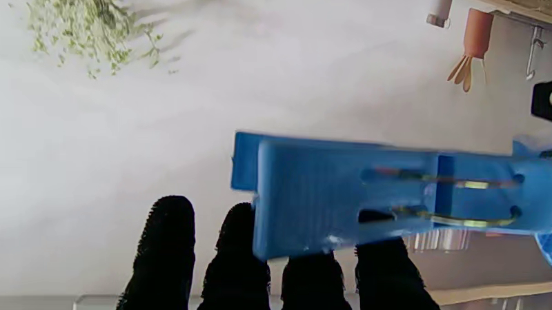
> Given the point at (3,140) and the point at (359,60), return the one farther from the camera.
The point at (359,60)
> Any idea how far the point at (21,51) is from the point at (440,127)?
75 centimetres
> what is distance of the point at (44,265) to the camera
65 centimetres
